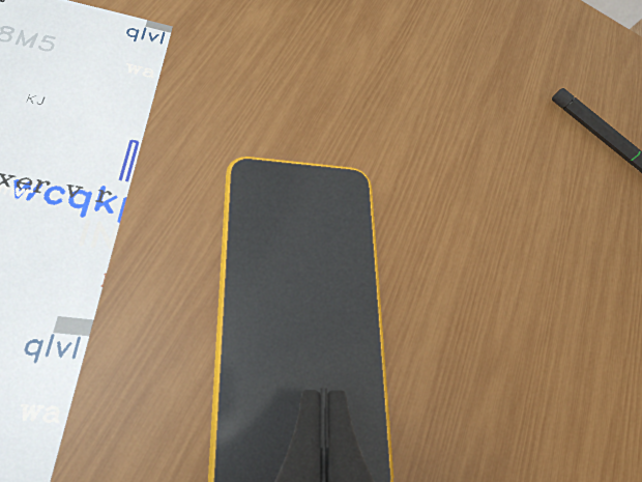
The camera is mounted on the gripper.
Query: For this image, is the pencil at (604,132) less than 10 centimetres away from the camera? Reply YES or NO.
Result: NO
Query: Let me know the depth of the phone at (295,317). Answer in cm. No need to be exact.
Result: Approximately 17 centimetres
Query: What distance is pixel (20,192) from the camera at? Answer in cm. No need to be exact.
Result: Approximately 16 centimetres
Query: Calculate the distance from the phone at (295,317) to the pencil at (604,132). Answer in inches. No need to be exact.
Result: Approximately 9 inches
